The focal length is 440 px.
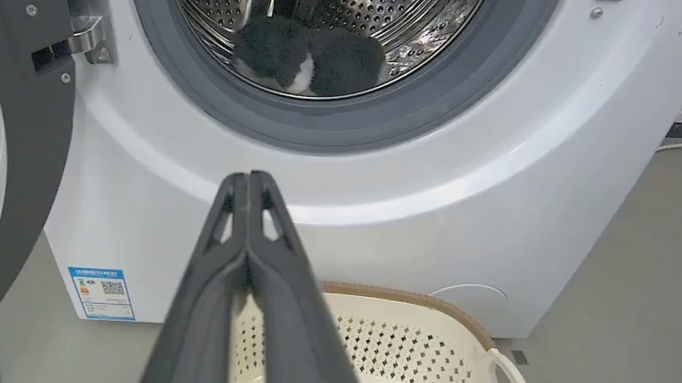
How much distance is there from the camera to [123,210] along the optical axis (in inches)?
17.61

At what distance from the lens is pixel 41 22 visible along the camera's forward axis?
0.905 ft

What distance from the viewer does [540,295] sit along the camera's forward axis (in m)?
0.60

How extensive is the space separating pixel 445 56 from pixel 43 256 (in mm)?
646

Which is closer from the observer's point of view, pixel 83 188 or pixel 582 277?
pixel 83 188

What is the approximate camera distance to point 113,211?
1.462 feet

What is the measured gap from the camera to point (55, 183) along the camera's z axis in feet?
1.09

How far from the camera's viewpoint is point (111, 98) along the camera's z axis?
0.39m

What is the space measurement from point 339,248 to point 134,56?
11.60 inches

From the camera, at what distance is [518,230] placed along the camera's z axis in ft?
1.71

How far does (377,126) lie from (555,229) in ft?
0.77

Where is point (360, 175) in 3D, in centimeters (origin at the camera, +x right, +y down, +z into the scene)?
(1.8, -1.8, 47.3)

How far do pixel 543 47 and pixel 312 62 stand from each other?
0.24 meters

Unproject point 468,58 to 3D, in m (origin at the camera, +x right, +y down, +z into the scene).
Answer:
(0.115, -0.124, 0.438)

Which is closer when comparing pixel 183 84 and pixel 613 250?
pixel 183 84

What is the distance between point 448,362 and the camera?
54.9 cm

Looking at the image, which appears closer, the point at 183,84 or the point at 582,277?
the point at 183,84

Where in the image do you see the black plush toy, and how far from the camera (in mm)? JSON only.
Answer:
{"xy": [303, 63], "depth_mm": 532}
